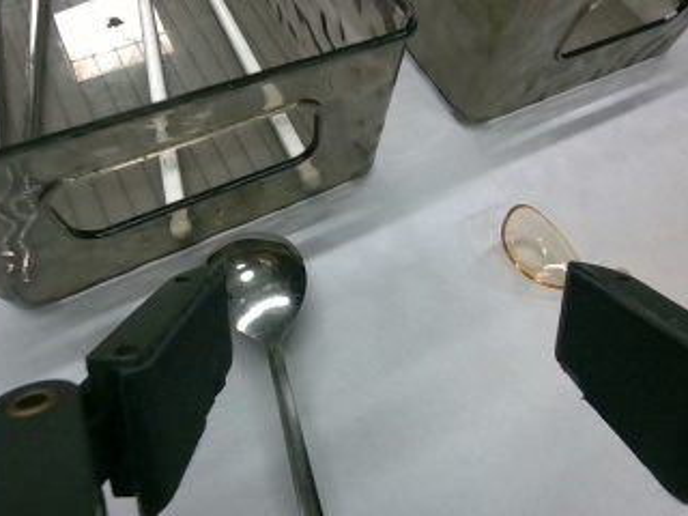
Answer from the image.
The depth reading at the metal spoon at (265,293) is 17.0 cm.
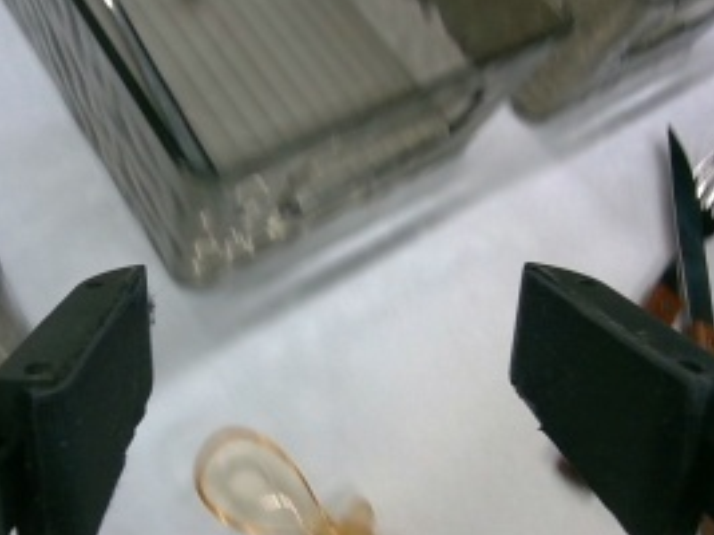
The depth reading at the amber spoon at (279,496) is 18.7 cm.
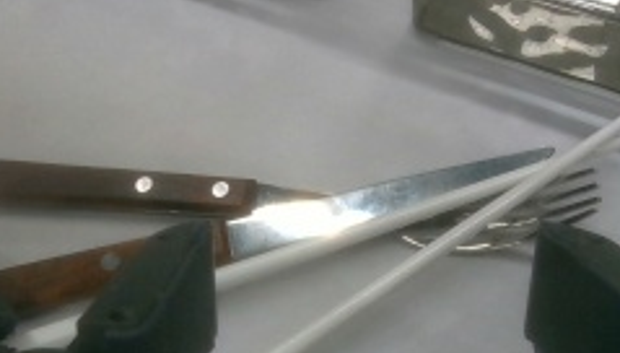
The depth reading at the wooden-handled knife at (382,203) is 18.0 cm.
